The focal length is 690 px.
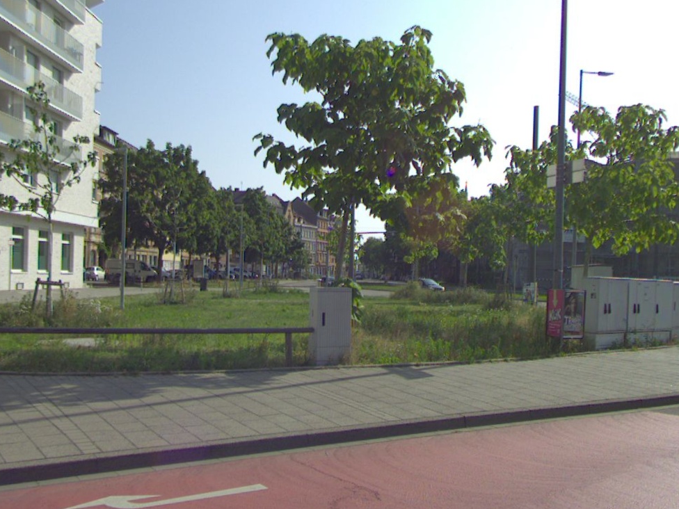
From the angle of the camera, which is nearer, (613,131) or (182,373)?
(182,373)

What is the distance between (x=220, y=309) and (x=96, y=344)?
11809 millimetres

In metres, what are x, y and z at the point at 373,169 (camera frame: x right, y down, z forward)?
(0.61, -1.52, 13.06)

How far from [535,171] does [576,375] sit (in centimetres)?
959

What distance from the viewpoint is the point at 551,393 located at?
8.96 m

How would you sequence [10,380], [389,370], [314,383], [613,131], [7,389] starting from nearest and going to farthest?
1. [7,389]
2. [10,380]
3. [314,383]
4. [389,370]
5. [613,131]

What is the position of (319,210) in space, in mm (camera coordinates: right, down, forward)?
(-370, -751, 12262)

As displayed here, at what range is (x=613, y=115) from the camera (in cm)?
1832

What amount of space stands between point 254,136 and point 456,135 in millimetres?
3840

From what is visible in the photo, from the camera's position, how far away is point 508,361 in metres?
11.5

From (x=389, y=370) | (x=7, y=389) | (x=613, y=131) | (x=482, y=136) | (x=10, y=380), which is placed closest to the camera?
(x=7, y=389)

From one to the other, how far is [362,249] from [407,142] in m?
40.6

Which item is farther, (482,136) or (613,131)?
(613,131)

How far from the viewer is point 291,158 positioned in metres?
13.5

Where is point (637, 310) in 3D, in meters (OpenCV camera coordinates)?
(6.15, 1.13, 15.17)

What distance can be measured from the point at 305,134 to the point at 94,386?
6097 millimetres

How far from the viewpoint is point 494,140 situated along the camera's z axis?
12566 mm

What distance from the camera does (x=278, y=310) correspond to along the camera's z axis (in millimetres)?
23124

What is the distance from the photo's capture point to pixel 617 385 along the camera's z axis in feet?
32.2

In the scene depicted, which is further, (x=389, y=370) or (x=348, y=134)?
(x=348, y=134)

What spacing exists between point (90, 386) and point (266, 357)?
10.3 ft

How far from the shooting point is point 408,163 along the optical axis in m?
11.7

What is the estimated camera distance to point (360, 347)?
10.8 metres
